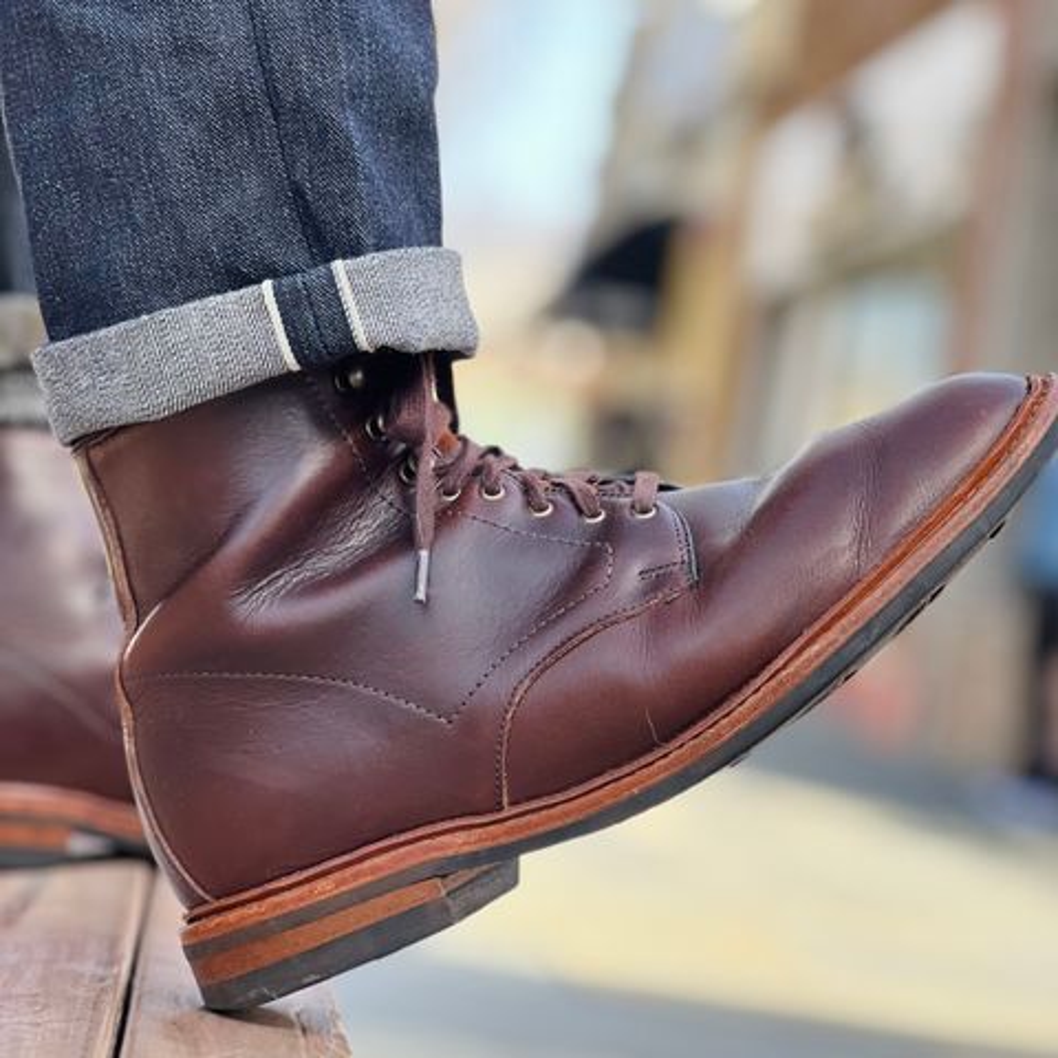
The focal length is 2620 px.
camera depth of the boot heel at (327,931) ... 75.0 cm
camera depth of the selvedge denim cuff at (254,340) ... 75.6 cm
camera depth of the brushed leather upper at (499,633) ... 77.5 cm
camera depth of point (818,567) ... 77.4 cm
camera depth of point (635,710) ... 77.0 cm
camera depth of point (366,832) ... 76.4 cm
